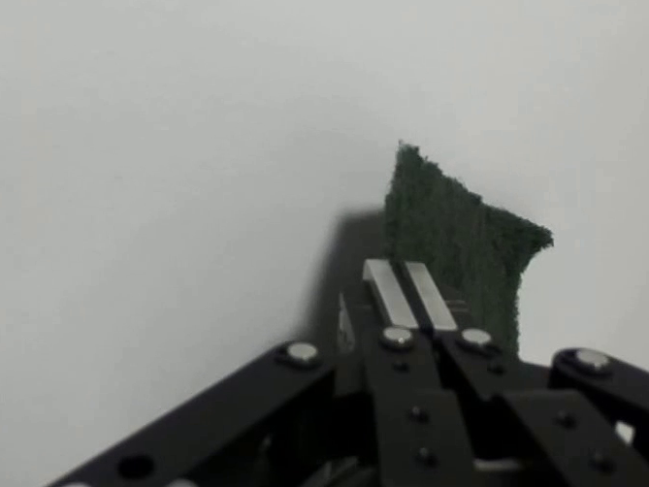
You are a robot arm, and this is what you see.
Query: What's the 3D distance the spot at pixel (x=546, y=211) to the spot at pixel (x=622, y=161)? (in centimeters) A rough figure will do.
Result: 4 centimeters
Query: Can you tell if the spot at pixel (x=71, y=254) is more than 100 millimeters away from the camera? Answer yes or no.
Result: yes
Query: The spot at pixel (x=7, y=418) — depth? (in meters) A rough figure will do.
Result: 0.17 meters
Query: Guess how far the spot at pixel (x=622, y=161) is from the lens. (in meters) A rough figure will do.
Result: 0.28 meters
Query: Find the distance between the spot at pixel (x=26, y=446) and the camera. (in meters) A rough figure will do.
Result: 0.17 meters
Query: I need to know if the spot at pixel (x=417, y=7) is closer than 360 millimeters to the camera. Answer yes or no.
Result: yes
